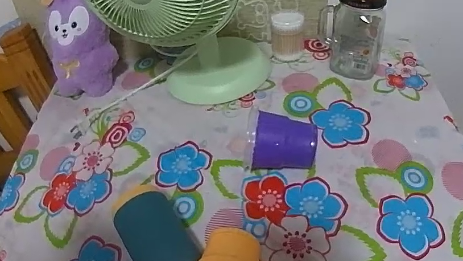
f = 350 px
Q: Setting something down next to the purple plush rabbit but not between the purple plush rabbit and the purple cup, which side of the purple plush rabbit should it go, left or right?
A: left
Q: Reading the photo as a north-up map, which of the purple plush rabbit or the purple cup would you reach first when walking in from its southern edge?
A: the purple cup
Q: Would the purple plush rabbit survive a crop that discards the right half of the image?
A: yes
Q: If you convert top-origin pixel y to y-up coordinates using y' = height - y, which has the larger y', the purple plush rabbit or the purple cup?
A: the purple plush rabbit
